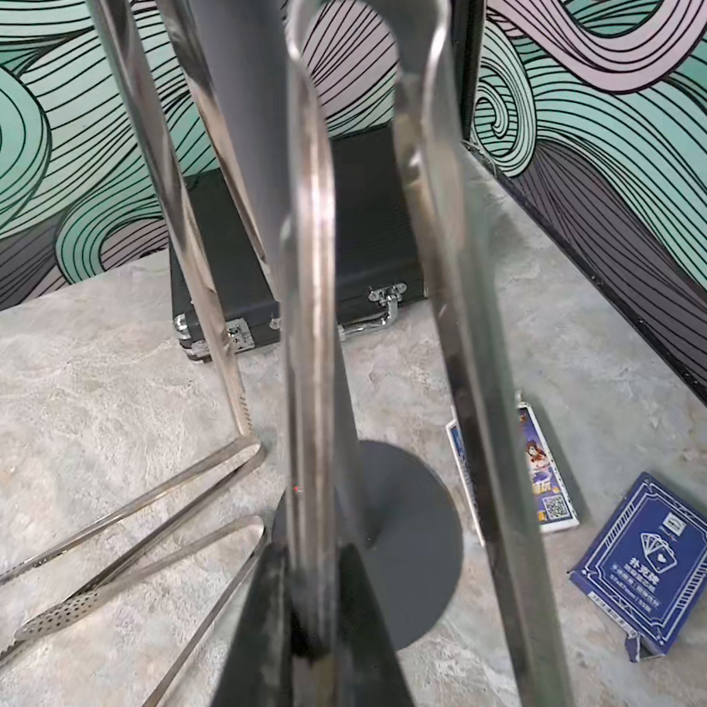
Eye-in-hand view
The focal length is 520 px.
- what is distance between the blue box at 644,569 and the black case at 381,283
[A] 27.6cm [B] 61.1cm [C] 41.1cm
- A
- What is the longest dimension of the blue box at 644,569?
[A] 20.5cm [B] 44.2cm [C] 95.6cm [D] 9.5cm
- D
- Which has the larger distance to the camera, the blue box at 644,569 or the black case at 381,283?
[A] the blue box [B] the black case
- B
